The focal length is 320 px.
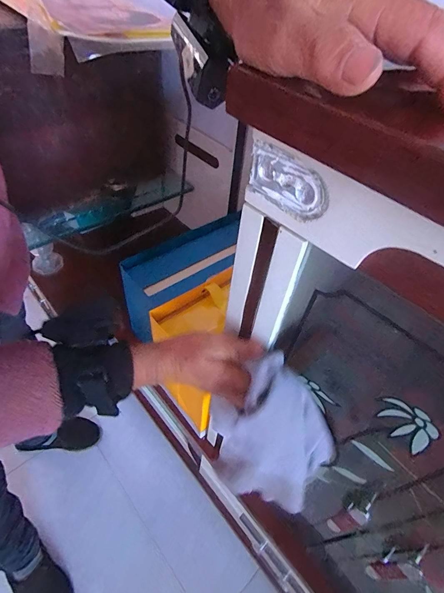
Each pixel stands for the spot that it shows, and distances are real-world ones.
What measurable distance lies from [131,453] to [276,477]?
2.846 feet

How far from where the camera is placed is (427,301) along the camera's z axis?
177 millimetres

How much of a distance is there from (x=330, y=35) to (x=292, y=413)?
256mm

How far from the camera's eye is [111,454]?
0.982m

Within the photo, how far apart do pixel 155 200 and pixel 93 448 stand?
776 mm

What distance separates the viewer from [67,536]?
0.788 meters

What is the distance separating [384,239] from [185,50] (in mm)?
197

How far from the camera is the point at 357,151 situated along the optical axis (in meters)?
0.143

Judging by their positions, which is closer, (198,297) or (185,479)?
(198,297)

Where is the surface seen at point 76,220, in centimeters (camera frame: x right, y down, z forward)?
(-38.1, -19.8, 84.4)

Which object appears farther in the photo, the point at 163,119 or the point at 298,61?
the point at 163,119

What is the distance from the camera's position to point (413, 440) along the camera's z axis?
238mm

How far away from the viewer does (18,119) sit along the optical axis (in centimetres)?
66.2

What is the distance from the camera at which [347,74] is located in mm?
129

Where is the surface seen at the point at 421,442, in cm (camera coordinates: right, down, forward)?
(14.4, 10.5, 23.3)

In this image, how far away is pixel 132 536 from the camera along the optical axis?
0.840 meters

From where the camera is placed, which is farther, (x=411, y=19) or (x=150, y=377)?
(x=150, y=377)

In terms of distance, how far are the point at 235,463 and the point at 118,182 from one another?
0.843 m

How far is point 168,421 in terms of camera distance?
0.892 meters

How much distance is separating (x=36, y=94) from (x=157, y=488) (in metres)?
1.036

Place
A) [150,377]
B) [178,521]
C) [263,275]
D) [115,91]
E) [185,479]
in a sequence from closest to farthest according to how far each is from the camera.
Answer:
[263,275], [150,377], [115,91], [178,521], [185,479]

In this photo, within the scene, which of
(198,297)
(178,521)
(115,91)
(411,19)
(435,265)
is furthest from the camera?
(178,521)

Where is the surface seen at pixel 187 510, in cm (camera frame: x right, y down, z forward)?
(-10.1, 61.9, 93.1)
